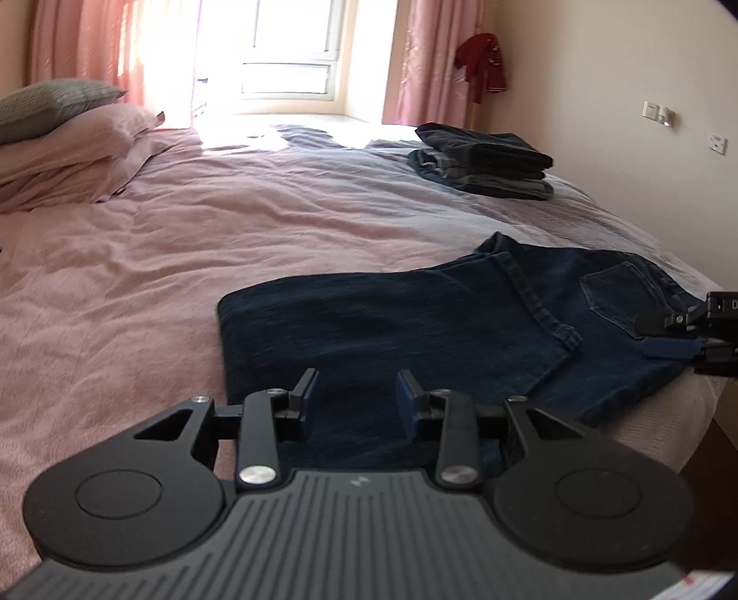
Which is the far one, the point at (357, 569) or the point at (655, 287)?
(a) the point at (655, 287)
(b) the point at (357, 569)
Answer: a
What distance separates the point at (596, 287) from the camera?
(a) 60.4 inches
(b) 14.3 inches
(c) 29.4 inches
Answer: b
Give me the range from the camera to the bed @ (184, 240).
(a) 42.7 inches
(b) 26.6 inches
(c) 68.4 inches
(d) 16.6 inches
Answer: d
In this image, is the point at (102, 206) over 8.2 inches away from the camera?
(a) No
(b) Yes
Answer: b
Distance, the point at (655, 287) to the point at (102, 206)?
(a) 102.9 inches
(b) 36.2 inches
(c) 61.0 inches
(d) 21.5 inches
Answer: b
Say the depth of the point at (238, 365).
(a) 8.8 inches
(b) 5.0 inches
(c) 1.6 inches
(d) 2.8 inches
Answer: a
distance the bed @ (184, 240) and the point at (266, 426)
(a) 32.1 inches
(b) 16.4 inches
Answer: b
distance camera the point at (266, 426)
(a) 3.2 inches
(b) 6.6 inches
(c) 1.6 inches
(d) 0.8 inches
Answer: a
